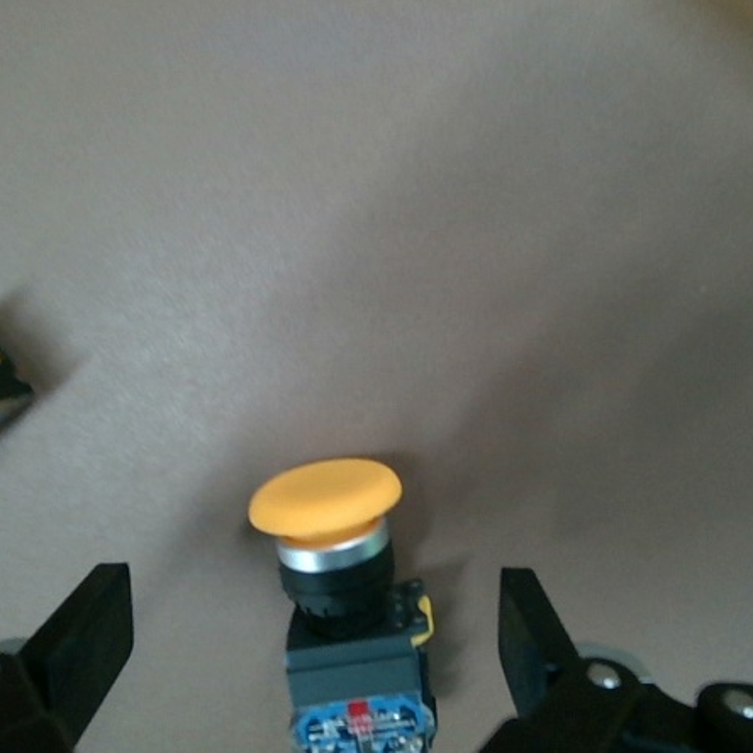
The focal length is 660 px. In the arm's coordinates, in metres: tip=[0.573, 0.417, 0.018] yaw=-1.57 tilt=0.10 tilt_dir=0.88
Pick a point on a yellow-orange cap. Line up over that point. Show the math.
Yellow-orange cap: at (333, 499)
Spot straight below the gripper: (322, 587)
Offset right in the picture ~ 0.004 m
Offset up in the picture ~ 0.025 m
Picture right, in the arm's axes = (cos(yaw), sin(yaw)) = (cos(-1.57), sin(-1.57)) = (0.001, -1.000)
Picture up, in the arm's axes = (-sin(yaw), cos(yaw)) = (1.000, 0.001)
Move = offset right * picture right + offset up * picture up = 0.004 * (0.001, -1.000) + 0.025 * (1.000, 0.001) = (0.025, -0.004) m
New position = tip + move = (0.573, 0.417) + (0.025, -0.004) = (0.598, 0.413) m
Length of the move = sqrt(0.025**2 + (-0.004)**2) = 0.025 m
Lined up before moving (within 0.02 m)? 0.025 >= 0.02, so no
